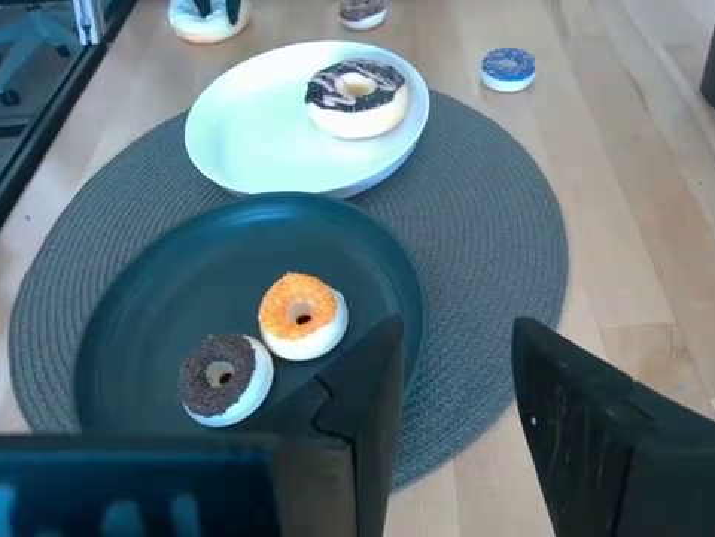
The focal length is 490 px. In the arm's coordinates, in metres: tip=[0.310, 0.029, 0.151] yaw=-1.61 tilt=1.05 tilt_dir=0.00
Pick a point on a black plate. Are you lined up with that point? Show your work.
Black plate: at (163, 322)
Where the gripper would land if it went straight down: (461, 515)
Gap right in the image ~ -0.173 m
Gap up in the image ~ 0.103 m
Image right, in the arm's axes = (cos(yaw), sin(yaw)) = (cos(-1.61), sin(-1.61)) = (-0.039, -0.999)
Image up, in the arm's axes = (-sin(yaw), cos(yaw)) = (0.999, -0.039)
Move = gap right * image right + gap up * image up = -0.173 * (-0.039, -0.999) + 0.103 * (0.999, -0.039) = (0.110, 0.169) m
Goal = tip + move = (0.310, 0.029) + (0.110, 0.169) = (0.420, 0.198) m
Distance to move = sqrt(0.110**2 + 0.169**2) = 0.202 m
Lined up (within 0.02 m)? 0.202 >= 0.02, so no
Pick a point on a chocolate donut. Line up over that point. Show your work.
Chocolate donut: at (356, 90)
Where the gripper would land if it went straight down: (461, 515)
Gap right in the image ~ -0.065 m
Gap up in the image ~ 0.293 m
Image right, in the arm's axes = (cos(yaw), sin(yaw)) = (cos(-1.61), sin(-1.61)) = (-0.039, -0.999)
Image up, in the arm's axes = (-sin(yaw), cos(yaw)) = (0.999, -0.039)
Move = gap right * image right + gap up * image up = -0.065 * (-0.039, -0.999) + 0.293 * (0.999, -0.039) = (0.295, 0.054) m
Goal = tip + move = (0.310, 0.029) + (0.295, 0.054) = (0.605, 0.083) m
Distance to move = sqrt(0.295**2 + 0.054**2) = 0.300 m
Lined up before the move (within 0.02 m)? 0.300 >= 0.02, so no
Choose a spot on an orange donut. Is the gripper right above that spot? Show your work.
Orange donut: at (301, 312)
Where the gripper would land if it went straight down: (461, 515)
Gap right in the image ~ -0.085 m
Gap up in the image ~ 0.100 m
Image right, in the arm's axes = (cos(yaw), sin(yaw)) = (cos(-1.61), sin(-1.61)) = (-0.039, -0.999)
Image up, in the arm's axes = (-sin(yaw), cos(yaw)) = (0.999, -0.039)
Move = gap right * image right + gap up * image up = -0.085 * (-0.039, -0.999) + 0.100 * (0.999, -0.039) = (0.103, 0.081) m
Goal = tip + move = (0.310, 0.029) + (0.103, 0.081) = (0.413, 0.110) m
Distance to move = sqrt(0.103**2 + 0.081**2) = 0.131 m
Lined up (within 0.02 m)? 0.131 >= 0.02, so no
